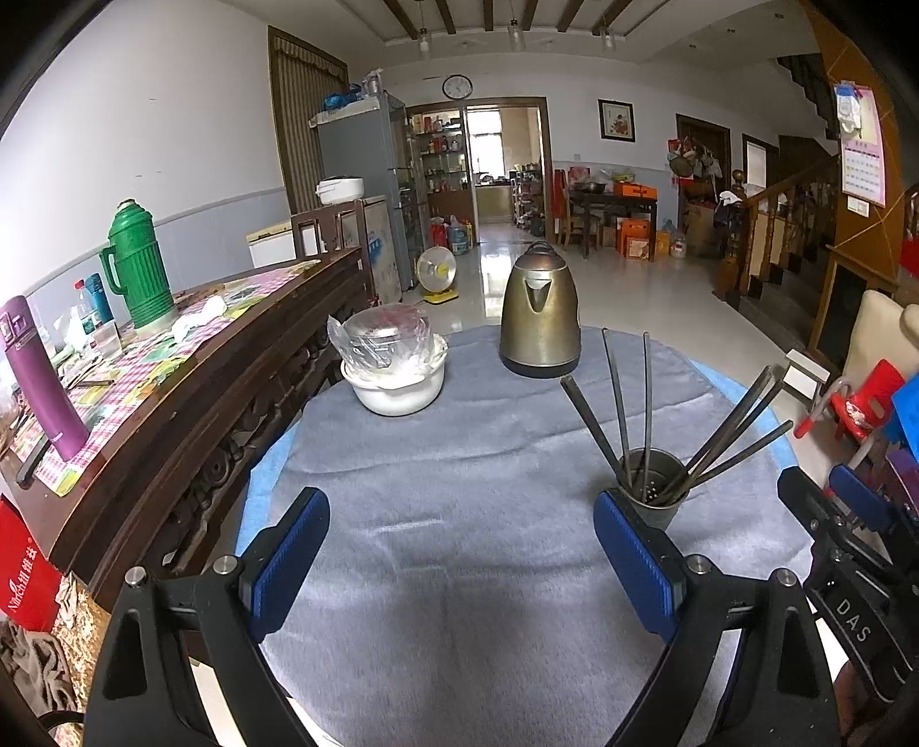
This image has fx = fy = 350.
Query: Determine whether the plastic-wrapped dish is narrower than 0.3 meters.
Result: Yes
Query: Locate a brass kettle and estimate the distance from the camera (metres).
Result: <540, 314>, 0.57 meters
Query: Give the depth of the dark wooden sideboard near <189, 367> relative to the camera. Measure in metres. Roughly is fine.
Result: 0.38 meters
